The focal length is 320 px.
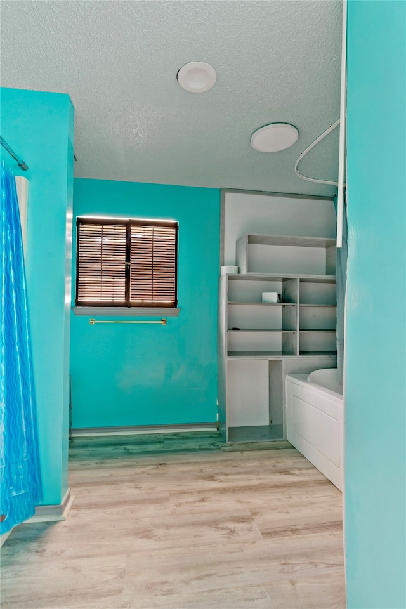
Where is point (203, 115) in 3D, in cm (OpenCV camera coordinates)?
(0, -128, 214)

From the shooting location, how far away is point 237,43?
157 centimetres

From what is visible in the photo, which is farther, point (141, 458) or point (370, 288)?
point (141, 458)

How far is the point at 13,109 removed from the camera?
1876 mm

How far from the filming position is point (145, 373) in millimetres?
3238

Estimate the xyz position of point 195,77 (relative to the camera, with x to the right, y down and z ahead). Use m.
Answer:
(-0.04, -1.29, 1.79)

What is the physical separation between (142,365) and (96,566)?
186 centimetres

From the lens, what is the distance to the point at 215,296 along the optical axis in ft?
11.2

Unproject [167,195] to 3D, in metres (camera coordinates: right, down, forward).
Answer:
(-0.38, -1.15, 3.33)

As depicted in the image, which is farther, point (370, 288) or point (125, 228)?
point (125, 228)

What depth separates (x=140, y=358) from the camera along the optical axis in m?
3.24

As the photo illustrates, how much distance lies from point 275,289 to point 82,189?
227 cm

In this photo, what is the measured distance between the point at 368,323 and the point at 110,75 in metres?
1.89

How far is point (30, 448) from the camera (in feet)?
5.65

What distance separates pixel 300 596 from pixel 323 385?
2.00m

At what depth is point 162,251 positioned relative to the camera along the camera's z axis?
333 centimetres

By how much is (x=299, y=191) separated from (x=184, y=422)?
2781mm

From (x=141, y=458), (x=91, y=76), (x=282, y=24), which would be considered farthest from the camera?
(x=141, y=458)

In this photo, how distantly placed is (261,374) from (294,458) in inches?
38.0

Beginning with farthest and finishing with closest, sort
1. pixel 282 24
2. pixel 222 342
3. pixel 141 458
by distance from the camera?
pixel 222 342 > pixel 141 458 > pixel 282 24

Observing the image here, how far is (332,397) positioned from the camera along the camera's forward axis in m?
2.30

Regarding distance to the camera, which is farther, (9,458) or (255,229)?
(255,229)

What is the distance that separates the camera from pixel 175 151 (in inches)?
104
